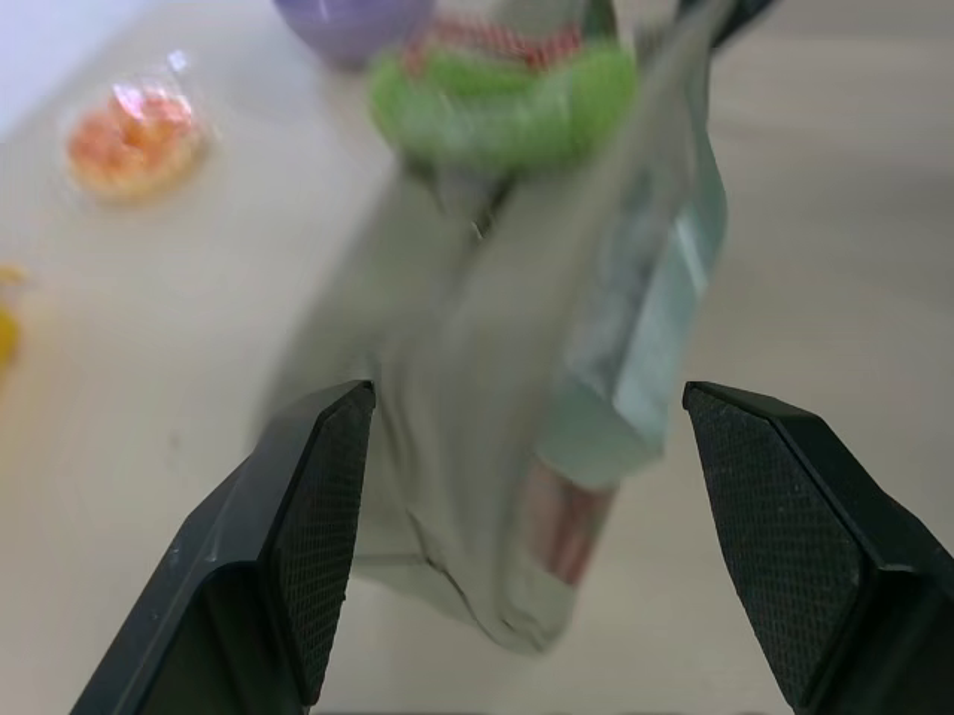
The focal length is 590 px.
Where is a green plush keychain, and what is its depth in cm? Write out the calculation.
Pixel: (449, 107)
Edges: (372, 84), (624, 115)
Size in the image = √((624 - 372)² + (115 - 84)²) = 254 px
Real size ≈ 7.4 cm
Depth = focal length × real size / size in the image = 590 × 7.4 / 254 = 17.2 cm
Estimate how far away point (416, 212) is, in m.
0.171
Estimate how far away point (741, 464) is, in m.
0.085
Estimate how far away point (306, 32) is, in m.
0.441
